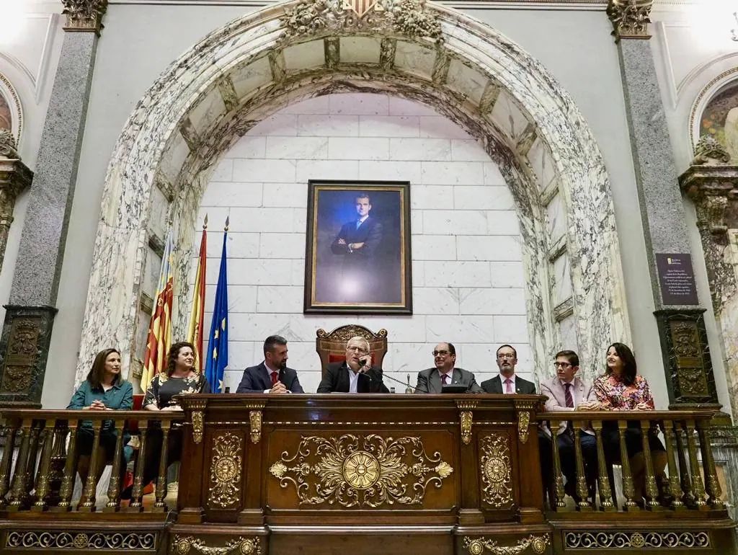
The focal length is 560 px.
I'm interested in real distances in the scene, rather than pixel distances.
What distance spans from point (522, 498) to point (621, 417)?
862 mm

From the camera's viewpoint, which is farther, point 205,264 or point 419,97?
point 419,97

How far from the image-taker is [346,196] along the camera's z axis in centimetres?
671

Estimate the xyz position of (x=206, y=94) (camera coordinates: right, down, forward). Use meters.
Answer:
(-1.79, -2.02, 6.16)

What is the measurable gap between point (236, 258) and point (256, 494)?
3745 millimetres

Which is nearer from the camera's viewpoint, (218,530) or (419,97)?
(218,530)

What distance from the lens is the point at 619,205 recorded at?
589 cm

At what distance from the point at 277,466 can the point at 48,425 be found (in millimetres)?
1553

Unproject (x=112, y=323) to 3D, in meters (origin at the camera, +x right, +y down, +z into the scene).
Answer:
(-2.44, 0.44, 5.30)

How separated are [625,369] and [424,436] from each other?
1669 millimetres

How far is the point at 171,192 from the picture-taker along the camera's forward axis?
6406 millimetres

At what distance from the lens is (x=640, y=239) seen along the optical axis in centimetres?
579

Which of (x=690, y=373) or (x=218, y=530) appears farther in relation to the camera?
(x=690, y=373)

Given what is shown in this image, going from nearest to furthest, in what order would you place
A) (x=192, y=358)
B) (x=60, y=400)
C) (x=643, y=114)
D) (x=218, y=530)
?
(x=218, y=530)
(x=192, y=358)
(x=60, y=400)
(x=643, y=114)

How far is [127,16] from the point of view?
6430mm

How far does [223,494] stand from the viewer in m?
3.20

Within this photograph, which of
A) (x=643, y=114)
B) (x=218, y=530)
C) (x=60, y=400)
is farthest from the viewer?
(x=643, y=114)

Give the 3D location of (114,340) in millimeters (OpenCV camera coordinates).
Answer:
(-2407, 596, 5281)

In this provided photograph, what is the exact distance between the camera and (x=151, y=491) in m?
4.53

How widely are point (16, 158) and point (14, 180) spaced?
233 millimetres

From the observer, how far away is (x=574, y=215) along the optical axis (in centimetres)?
583

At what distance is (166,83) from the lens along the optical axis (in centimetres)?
605

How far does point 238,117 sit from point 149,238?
2.01m
